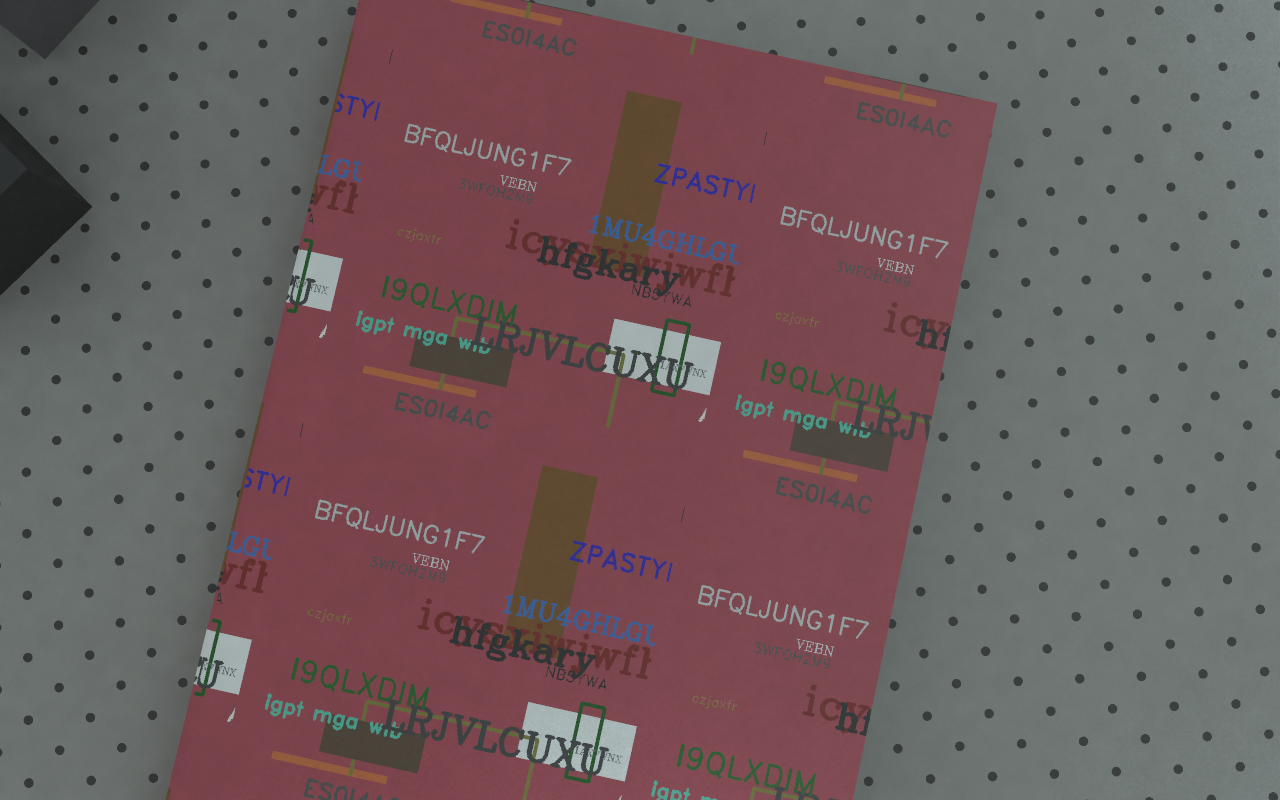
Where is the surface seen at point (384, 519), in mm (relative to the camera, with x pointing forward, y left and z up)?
(391, 63, -30)

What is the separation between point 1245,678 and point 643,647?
15.8 centimetres

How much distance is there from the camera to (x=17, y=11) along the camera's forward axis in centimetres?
39.4

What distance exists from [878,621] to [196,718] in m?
0.169

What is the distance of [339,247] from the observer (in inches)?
15.60

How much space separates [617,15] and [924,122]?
0.088 metres

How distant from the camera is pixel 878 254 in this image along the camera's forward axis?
396 mm

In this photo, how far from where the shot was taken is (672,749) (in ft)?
1.269

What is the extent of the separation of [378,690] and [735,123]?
0.167 meters

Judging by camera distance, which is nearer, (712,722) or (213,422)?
(712,722)

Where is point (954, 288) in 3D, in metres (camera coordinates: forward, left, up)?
(0.396, -0.079, 0.028)

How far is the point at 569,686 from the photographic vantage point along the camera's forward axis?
15.27 inches

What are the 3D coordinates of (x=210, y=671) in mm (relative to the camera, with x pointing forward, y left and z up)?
(388, 106, -67)

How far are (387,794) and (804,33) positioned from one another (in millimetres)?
225

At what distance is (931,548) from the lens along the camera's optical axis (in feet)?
1.353

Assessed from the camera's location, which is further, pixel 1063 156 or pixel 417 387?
pixel 1063 156

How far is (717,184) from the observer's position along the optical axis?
398 mm

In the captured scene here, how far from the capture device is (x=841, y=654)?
0.389m

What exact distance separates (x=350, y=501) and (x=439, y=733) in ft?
0.201

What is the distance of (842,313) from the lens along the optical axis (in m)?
0.395
